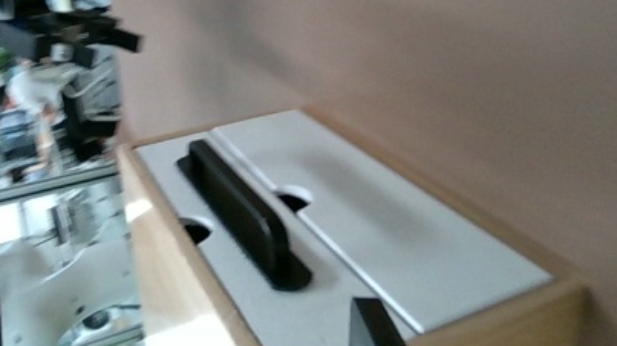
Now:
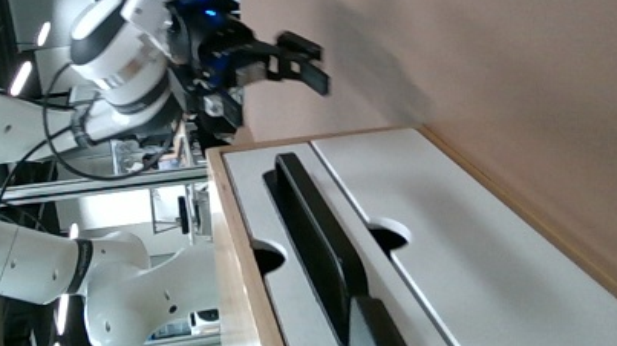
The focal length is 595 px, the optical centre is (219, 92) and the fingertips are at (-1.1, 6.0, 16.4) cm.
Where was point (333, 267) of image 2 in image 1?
[260, 227]
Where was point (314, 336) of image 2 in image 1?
[250, 284]
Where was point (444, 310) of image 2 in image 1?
[348, 249]
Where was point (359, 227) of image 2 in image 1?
[269, 195]
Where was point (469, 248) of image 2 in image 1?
[359, 200]
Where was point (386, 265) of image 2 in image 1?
[297, 222]
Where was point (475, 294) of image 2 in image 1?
[369, 234]
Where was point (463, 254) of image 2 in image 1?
[355, 206]
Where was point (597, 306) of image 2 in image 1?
[456, 229]
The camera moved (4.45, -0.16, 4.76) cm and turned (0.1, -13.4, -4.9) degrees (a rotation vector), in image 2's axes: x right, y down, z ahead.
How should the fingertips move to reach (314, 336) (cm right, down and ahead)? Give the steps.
Match in image 1: (250, 284)
Lens distortion: small
Corrected for the turn = (250, 284) rotated by (-0.1, 13.4, 4.9) degrees = (376, 301)
Parallax in x = 376 - 314 = 62 px
Pixels from centre = 376 - 219 = 157 px
Depth = (focal length * move right - pixels from centre * move ahead) / parallax = (595 * 4.45 - 157 * 4.76) / 62 = (2647.75 - 747.32) / 62 = 1900.43 / 62 = 30.7 cm
Right of the camera = (x - centre x) * depth / focal length = (314 - 219) * 30.7 / 595 = 4.9 cm
Down from the camera = (y - centre y) * depth / focal length = (336 - 92) * 30.7 / 595 = 12.6 cm
From the fingertips = (right, down, depth) - fingertips = (4.9, 12.6, 30.7) - (-1.1, 6.0, 16.4) = (6.0, 6.6, 14.3) cm
Between the fingers? no
